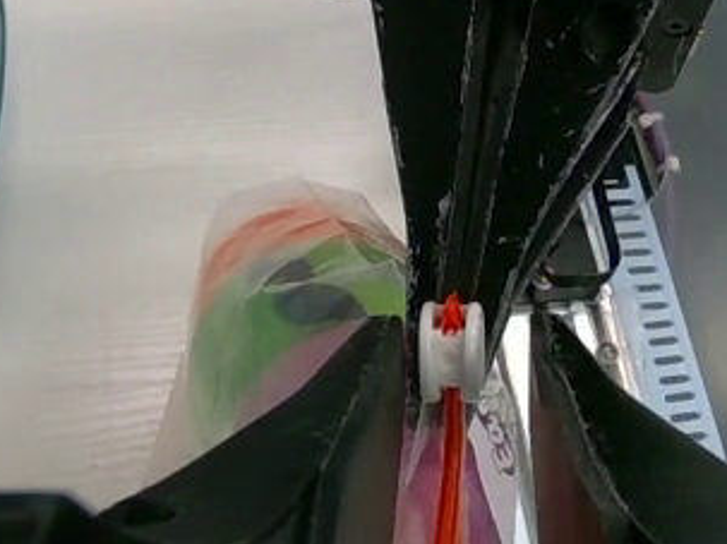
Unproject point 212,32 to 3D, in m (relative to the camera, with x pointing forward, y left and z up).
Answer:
(0.532, 0.084, 0.136)

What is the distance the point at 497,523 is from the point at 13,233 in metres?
0.348

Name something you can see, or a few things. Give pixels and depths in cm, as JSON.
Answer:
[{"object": "white slider", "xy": [447, 343], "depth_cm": 15.6}]

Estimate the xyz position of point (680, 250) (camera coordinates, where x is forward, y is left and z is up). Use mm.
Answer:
(532, -185, 12)

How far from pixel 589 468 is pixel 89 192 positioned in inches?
16.90

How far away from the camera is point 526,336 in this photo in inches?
19.36

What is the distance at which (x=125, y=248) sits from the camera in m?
0.472

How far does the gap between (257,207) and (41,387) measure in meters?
0.134

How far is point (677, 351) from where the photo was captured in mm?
504

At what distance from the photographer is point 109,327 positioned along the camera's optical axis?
0.455 m

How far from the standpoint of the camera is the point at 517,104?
13.9cm

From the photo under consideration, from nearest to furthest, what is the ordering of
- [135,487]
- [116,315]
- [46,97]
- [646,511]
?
1. [646,511]
2. [135,487]
3. [116,315]
4. [46,97]

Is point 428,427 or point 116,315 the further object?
point 116,315

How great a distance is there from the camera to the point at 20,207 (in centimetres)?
47.1

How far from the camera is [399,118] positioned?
0.145 m

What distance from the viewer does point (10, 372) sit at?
43.9 centimetres

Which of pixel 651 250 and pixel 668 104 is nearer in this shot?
pixel 651 250

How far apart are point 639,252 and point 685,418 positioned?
97 millimetres
